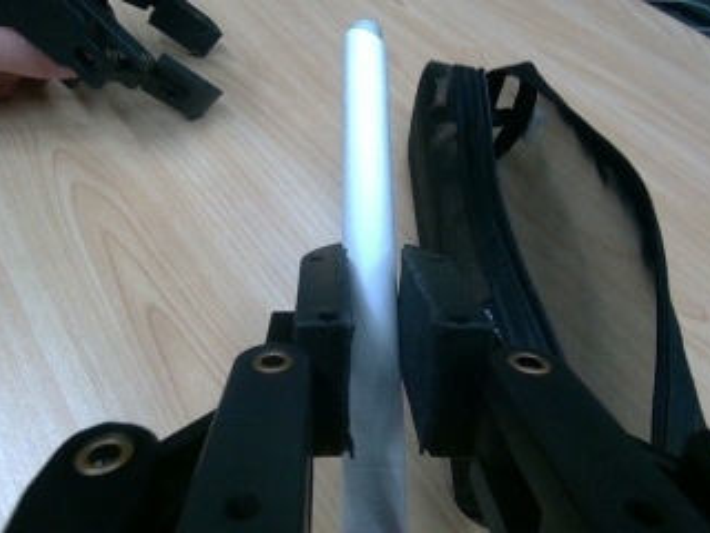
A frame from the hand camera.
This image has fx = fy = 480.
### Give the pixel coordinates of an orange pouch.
Not visible.

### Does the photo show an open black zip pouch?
Yes.

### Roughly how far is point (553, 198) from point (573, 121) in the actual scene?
60 millimetres.

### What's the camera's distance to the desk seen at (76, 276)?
215 millimetres.

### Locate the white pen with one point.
(369, 189)

